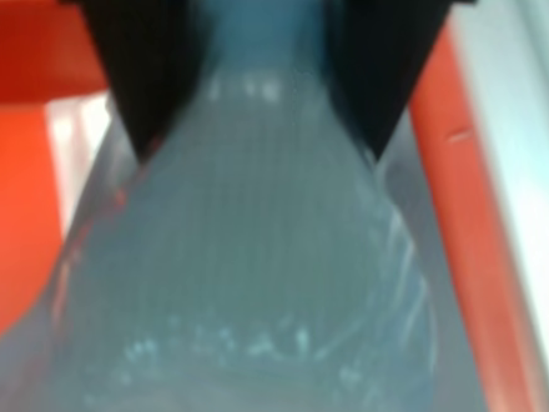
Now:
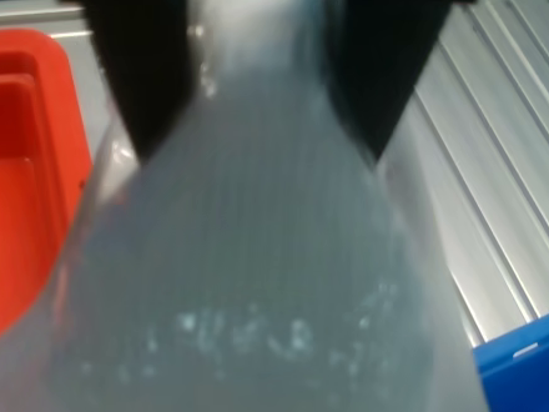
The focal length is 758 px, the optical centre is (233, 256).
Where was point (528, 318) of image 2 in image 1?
out of view
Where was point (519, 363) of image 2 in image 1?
out of view
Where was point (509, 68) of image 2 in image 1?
out of view
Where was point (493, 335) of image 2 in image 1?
out of view
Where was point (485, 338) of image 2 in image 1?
out of view
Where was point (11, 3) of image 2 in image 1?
out of view
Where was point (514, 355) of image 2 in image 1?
out of view
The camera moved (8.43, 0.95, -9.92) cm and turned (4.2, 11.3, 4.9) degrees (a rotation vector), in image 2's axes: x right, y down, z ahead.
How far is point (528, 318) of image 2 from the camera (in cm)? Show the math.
Same point in image 1: out of view, so can't triangulate
Depth ~ 44.6 cm
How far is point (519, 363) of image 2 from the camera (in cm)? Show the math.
Same point in image 1: out of view, so can't triangulate
Depth ~ 29.1 cm
